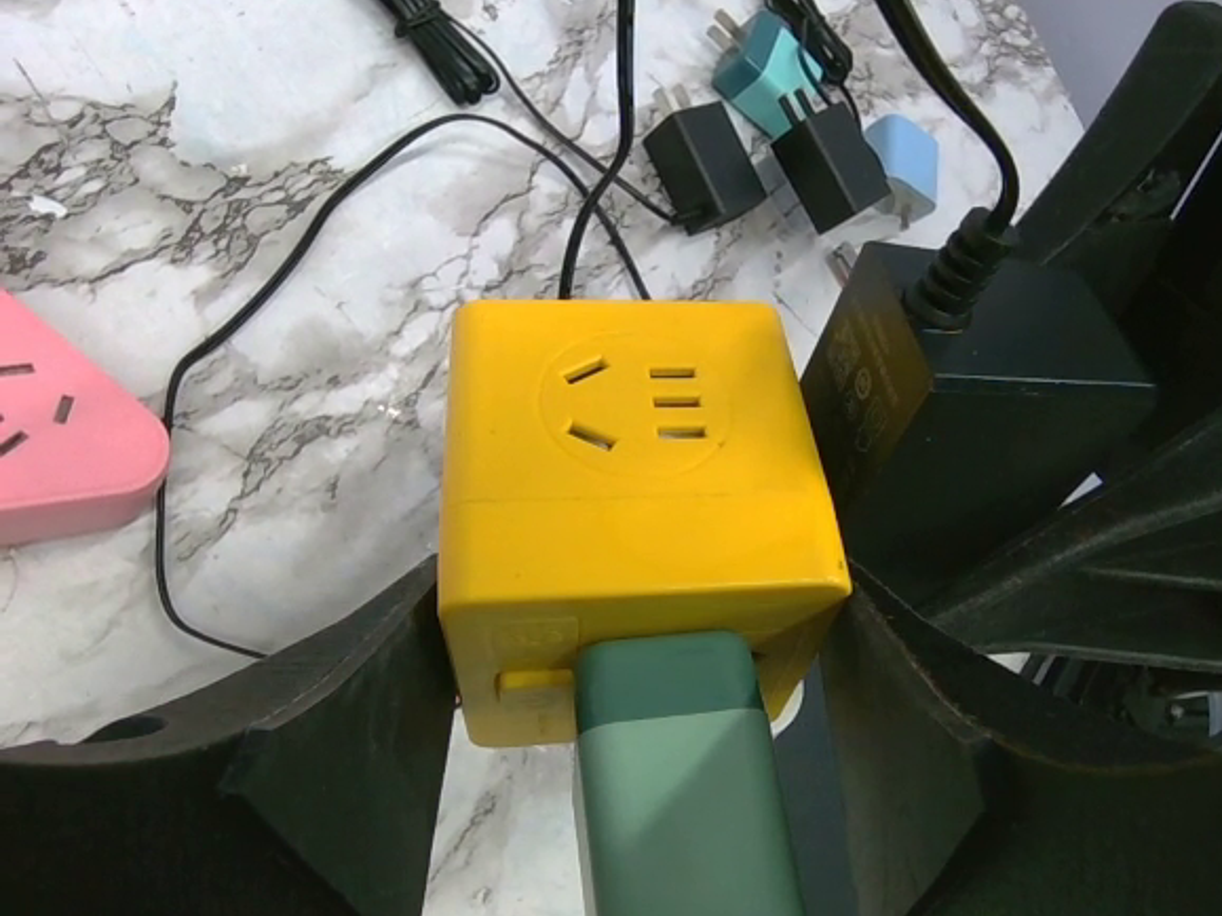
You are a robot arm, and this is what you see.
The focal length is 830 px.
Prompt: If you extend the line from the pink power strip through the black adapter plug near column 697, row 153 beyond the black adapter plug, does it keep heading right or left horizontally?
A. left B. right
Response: B

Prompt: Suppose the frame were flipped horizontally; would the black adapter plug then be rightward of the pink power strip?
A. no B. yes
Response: A

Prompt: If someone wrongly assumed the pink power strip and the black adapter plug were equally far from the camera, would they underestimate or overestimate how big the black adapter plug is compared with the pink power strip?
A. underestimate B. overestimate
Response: A

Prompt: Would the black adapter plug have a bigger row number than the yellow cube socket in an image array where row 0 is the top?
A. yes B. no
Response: B

